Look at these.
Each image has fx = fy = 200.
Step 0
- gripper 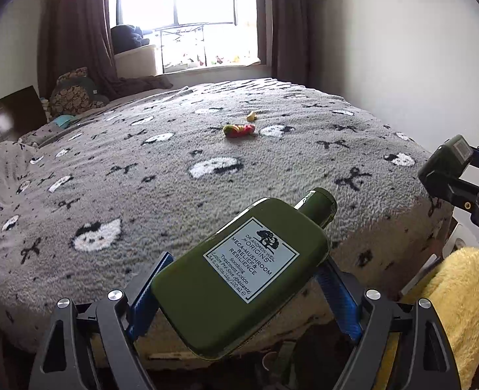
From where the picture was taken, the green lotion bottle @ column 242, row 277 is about 3.0 inches away.
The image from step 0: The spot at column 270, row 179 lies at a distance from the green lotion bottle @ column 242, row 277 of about 10.3 inches.
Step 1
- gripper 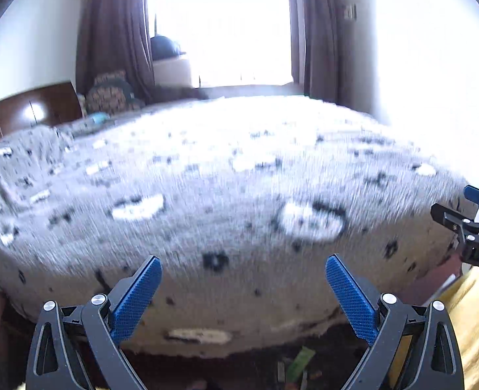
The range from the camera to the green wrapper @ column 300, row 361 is 15.4 inches.
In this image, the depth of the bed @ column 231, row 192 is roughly 12.1 inches.
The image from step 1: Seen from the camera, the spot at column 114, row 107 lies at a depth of 54.4 inches.
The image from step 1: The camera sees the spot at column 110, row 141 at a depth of 27.0 inches.
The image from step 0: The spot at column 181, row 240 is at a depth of 9.3 inches.
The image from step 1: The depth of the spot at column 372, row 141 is 20.3 inches.
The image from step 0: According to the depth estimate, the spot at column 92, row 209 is 11.4 inches from the camera.
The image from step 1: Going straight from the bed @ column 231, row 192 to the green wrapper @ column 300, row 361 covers 19.4 inches.
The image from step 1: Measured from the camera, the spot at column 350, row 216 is 9.6 inches away.
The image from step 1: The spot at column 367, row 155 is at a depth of 16.4 inches.
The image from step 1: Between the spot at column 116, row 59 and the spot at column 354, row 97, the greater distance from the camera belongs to the spot at column 354, row 97.
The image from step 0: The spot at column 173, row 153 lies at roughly 16.9 inches from the camera.
